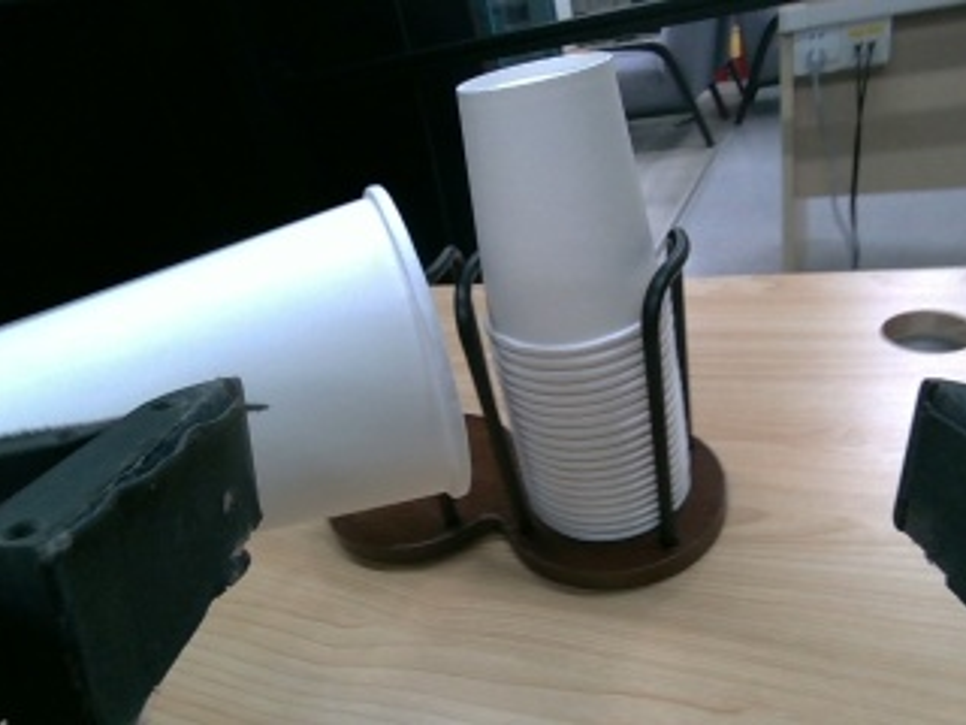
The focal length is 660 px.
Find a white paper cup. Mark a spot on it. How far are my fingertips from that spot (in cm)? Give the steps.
Where the fingertips would meet: at (572, 400), depth ≈ 11.2 cm
White paper cup: at (569, 249), depth ≈ 22.2 cm
Forward = object depth - fingertip depth = 22.2 - 11.2 = 11.0 cm
Right of the fingertips ≈ 0.8 cm
Down from the fingertips ≈ -4.5 cm
Total distance = √(forward² + right² + down²) = √(11.0² + 0.8² + (-4.5)²) = 11.9 cm
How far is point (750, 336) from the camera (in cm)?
41.9
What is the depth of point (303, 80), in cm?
137.4
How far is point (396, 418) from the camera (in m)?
0.132
